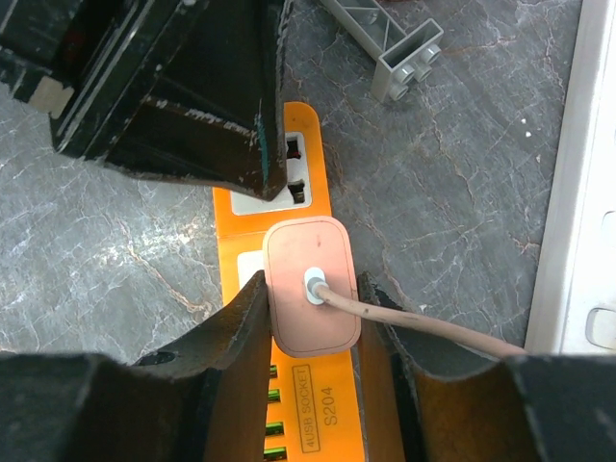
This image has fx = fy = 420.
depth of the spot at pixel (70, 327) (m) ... 0.201
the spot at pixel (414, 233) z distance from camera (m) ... 0.203
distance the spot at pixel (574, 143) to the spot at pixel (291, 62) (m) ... 0.144
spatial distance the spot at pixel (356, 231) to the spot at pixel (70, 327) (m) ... 0.145
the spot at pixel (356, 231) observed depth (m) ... 0.204
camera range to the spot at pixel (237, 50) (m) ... 0.116
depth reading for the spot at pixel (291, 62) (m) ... 0.218
